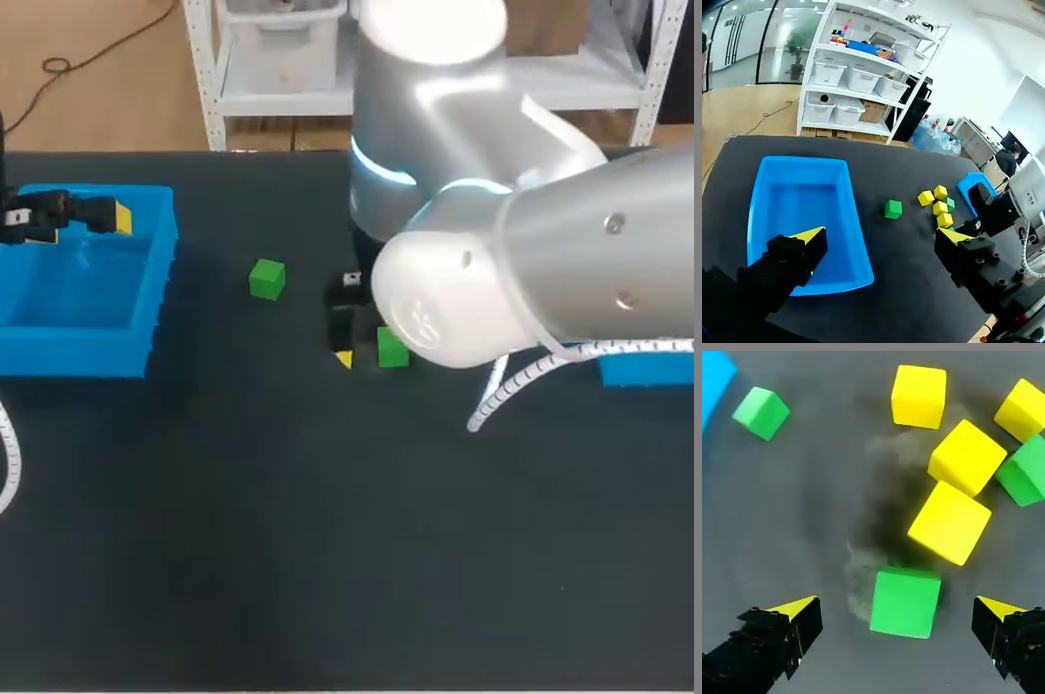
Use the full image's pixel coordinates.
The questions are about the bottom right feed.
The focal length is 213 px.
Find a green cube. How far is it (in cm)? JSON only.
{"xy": [905, 603], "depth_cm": 9.1}
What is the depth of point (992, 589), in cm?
11.8
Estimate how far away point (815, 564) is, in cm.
12.1
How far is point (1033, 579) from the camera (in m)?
0.12
